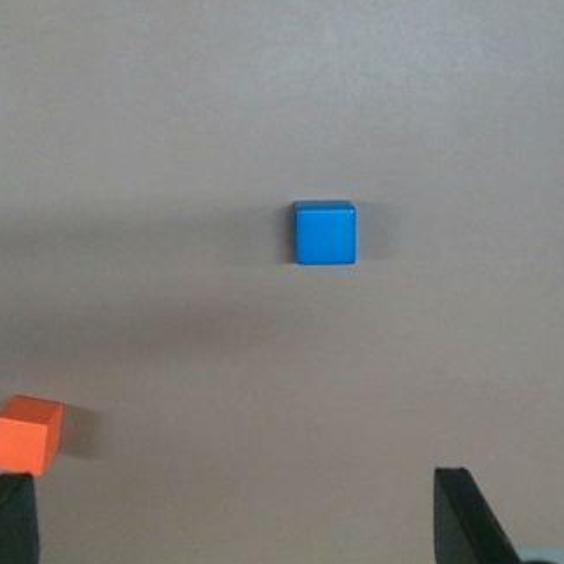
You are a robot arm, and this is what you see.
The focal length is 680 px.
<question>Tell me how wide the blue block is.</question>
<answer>About 0.050 m</answer>
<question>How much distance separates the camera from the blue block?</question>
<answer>About 0.565 m</answer>
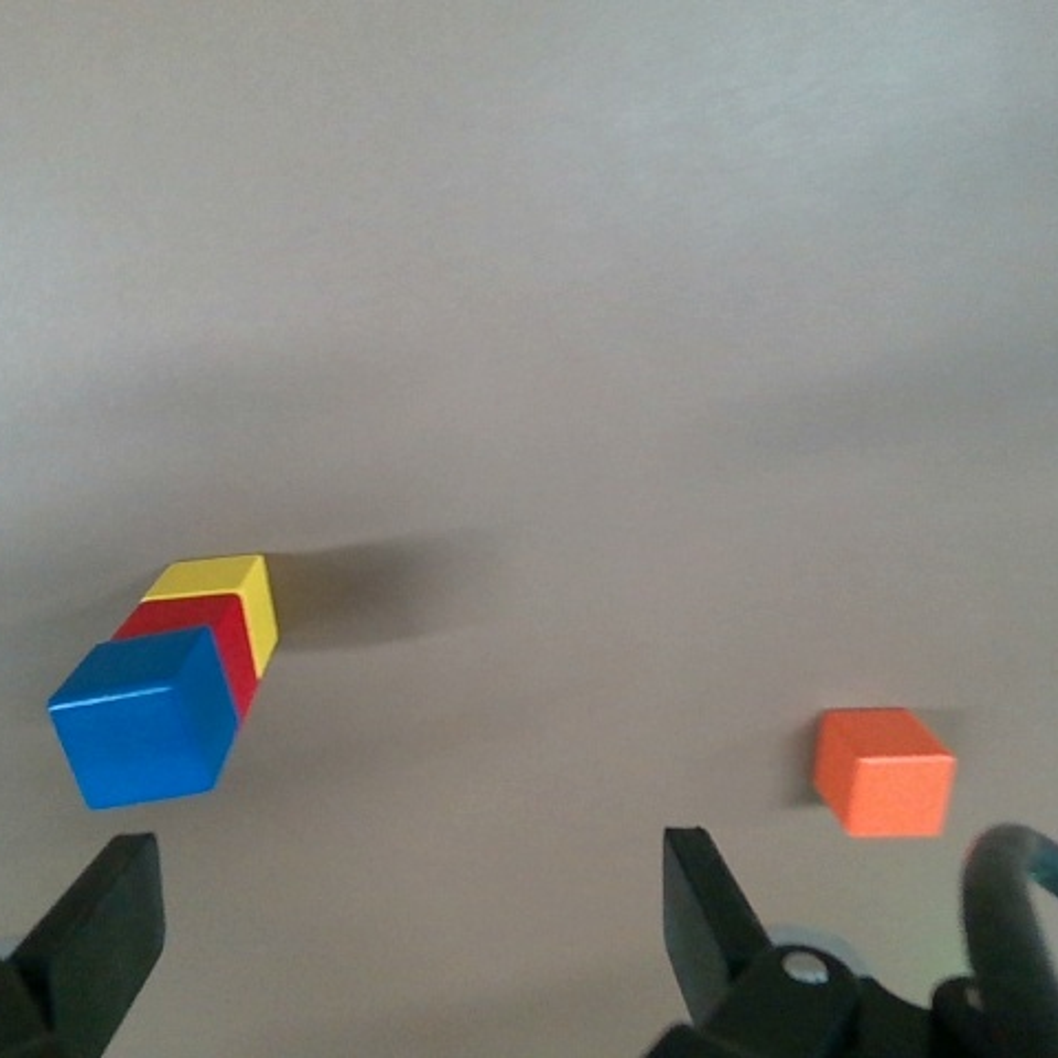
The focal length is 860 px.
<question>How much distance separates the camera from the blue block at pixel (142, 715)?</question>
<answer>About 0.304 m</answer>
